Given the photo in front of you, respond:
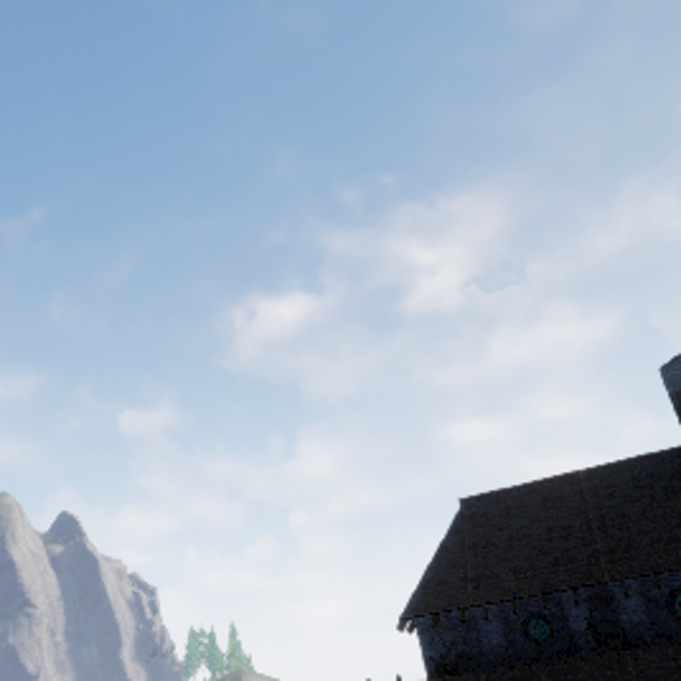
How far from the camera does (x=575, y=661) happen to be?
36.3m

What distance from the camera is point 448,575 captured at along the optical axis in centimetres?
4131

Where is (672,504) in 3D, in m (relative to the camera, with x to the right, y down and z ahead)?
(14.14, 7.21, 39.38)

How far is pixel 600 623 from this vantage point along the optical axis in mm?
37775

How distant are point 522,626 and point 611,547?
5.27 m

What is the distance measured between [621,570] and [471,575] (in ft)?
21.7

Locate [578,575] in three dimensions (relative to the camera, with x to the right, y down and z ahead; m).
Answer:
(9.91, 10.28, 38.46)

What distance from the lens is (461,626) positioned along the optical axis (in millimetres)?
39879

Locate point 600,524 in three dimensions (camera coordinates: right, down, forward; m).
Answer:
(11.34, 8.36, 40.04)

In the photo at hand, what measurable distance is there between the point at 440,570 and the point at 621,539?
27.3 feet

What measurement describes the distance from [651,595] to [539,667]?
559cm

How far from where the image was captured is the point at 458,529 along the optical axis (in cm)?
4326

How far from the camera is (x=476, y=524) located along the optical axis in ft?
141

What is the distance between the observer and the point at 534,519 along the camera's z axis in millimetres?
41816

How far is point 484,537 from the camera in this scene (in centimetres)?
4224

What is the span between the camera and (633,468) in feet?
137
